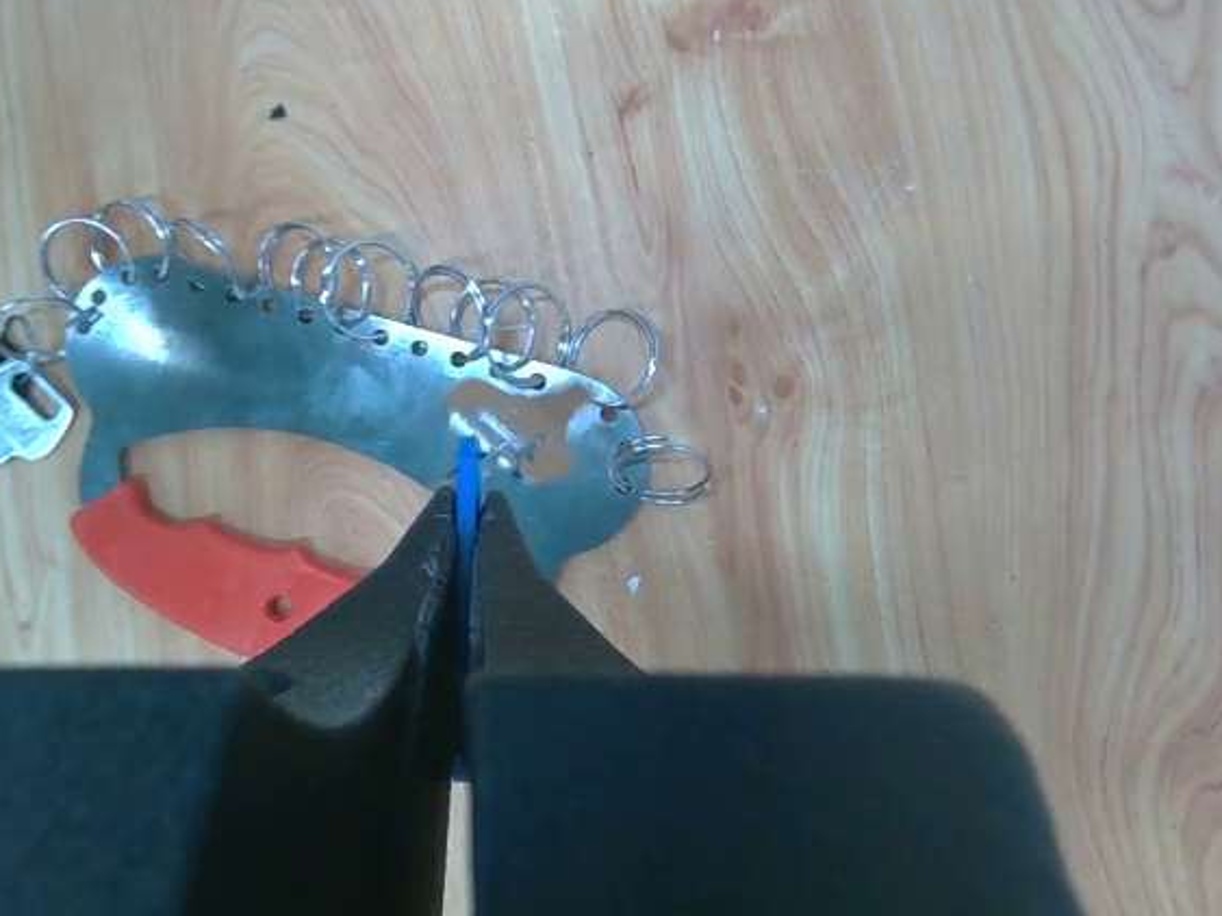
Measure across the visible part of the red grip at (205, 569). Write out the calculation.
Physical size ~ 2.6 cm
Edge pixels: (182, 625), (223, 527)
Size in the image = sqrt((223 - 182)**2 + (625 - 527)**2) = 106 px
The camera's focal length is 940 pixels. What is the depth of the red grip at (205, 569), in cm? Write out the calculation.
Distance = focal length * physical size / size in the image = 940 * 2.6 / 106 = 23.1 cm
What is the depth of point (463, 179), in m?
0.233
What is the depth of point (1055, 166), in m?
0.216
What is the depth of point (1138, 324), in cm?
21.2
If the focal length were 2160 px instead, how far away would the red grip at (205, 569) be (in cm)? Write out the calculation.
Distance = focal length * physical size / size in the image = 2160 * 2.6 / 106 = 53.0 cm
